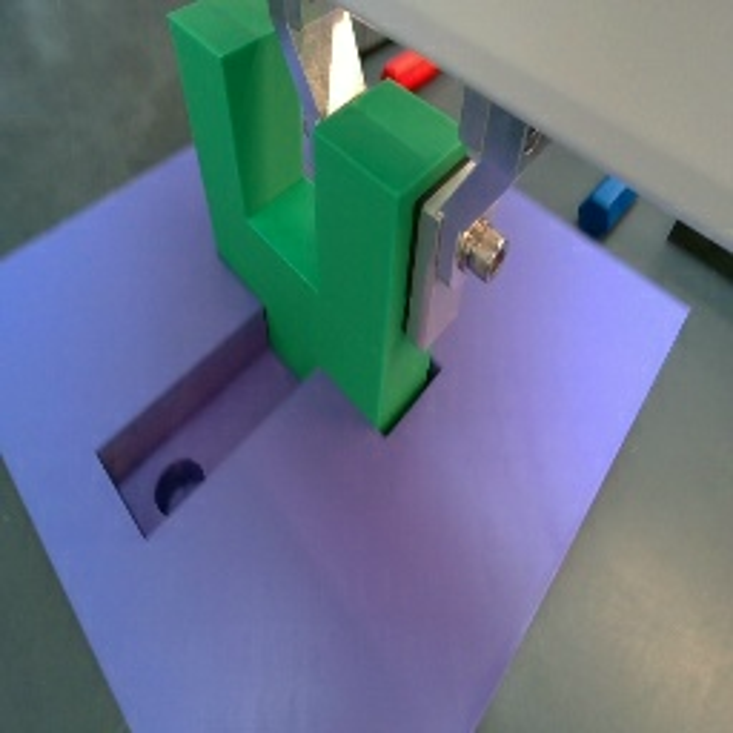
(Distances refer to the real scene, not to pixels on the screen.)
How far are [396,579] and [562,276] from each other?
13.2cm

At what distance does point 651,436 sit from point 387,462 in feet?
0.514

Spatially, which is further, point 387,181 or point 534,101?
point 387,181

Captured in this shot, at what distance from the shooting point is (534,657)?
0.178 meters

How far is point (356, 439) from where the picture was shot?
162 millimetres

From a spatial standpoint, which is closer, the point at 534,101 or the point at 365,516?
the point at 534,101

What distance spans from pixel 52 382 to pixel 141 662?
0.299ft

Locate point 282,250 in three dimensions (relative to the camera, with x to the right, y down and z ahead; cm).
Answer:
(-2.7, -3.2, 16.3)

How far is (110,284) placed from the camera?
19.3 centimetres

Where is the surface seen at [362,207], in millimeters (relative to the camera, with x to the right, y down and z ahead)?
(1, -31, 116)

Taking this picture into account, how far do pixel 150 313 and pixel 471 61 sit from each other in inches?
6.13

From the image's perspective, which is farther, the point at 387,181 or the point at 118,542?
the point at 118,542

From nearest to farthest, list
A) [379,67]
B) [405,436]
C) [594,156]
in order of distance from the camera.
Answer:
1. [594,156]
2. [405,436]
3. [379,67]

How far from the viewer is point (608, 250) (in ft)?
0.965

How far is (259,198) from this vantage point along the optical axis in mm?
169

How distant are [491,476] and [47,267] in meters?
0.198

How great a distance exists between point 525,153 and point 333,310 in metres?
0.075

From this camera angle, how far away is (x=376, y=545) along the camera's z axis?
0.471ft

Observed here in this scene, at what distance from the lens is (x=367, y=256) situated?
124 millimetres

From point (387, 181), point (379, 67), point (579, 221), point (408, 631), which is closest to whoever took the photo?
point (387, 181)

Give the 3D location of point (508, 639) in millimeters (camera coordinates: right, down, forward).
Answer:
(44, 60, 131)

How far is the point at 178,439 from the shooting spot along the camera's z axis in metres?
0.182

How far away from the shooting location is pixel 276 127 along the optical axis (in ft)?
0.528
